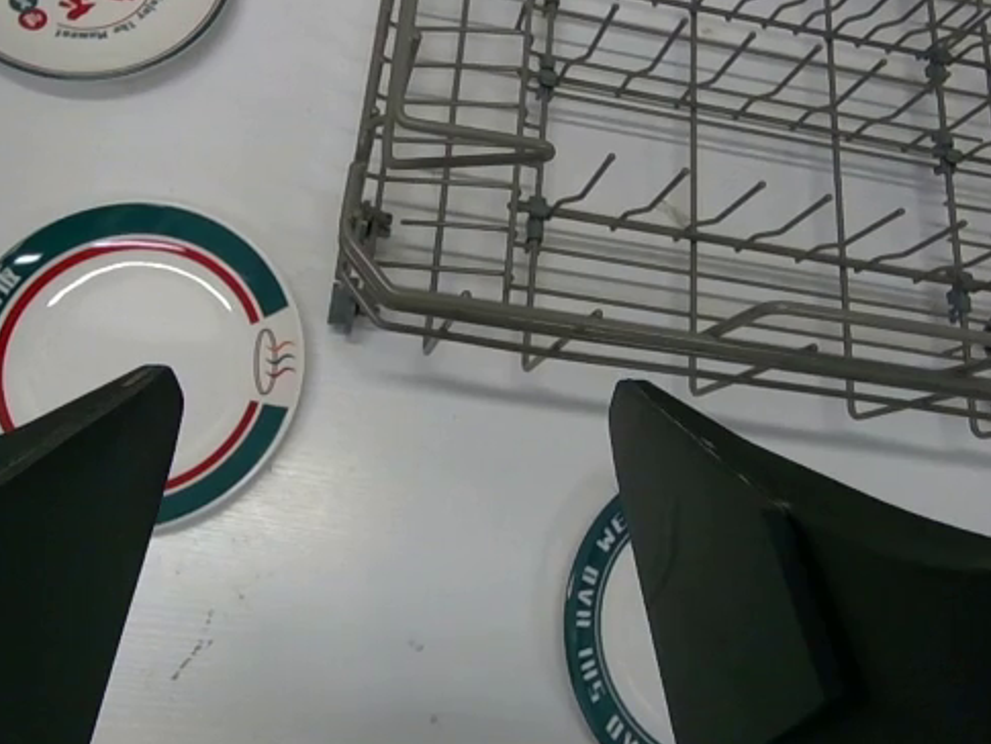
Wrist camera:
- can u tell if the teal-rim plate at 127,338 is left or right of gripper
- left
- Is the gripper currently to the right of the lettered-rim plate at 597,640, so that it must move left? Reply YES or NO.
- NO
- how far do the fingers have to go forward to get to the teal-rim plate at 127,338
(in centimetres)
- 20.5 cm
- What is the remaining forward travel for the fingers to reach the lettered-rim plate at 597,640 (centimetres)?
- 6.1 cm
